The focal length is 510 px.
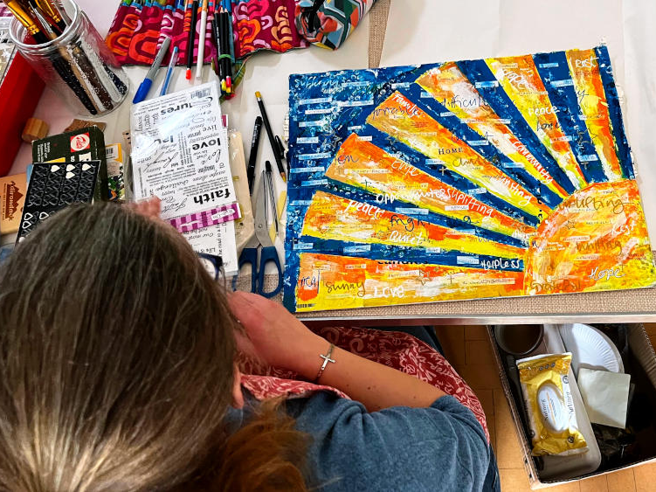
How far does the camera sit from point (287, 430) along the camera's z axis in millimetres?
518

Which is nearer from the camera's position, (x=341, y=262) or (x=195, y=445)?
(x=195, y=445)

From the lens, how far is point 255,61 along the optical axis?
0.92 m

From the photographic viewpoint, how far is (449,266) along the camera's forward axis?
736 millimetres

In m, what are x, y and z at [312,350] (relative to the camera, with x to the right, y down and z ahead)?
(-0.02, 0.15, 0.72)

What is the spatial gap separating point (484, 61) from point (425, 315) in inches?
16.9

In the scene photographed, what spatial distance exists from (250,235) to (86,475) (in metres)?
0.46

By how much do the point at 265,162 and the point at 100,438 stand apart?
541 mm

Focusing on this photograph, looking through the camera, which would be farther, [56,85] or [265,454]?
[56,85]

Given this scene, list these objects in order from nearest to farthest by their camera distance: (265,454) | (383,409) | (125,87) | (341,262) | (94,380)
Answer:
(94,380), (265,454), (383,409), (341,262), (125,87)

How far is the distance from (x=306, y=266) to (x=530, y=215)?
13.2 inches

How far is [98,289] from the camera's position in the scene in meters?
0.40

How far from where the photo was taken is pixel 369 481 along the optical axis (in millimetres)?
527

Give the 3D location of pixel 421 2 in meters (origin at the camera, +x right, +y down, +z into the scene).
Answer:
(0.16, -0.43, 0.90)

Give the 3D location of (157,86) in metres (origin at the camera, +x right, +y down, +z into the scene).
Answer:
(-0.31, -0.29, 0.92)

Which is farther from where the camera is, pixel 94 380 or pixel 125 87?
pixel 125 87

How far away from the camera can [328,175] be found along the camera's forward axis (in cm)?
81

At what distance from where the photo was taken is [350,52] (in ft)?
2.92

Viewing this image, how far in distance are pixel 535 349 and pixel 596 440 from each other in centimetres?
21

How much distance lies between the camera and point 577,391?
3.48 ft

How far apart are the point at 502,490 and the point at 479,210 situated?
82cm

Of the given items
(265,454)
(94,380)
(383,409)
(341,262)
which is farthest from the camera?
(341,262)

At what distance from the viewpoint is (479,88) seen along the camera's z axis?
2.68ft
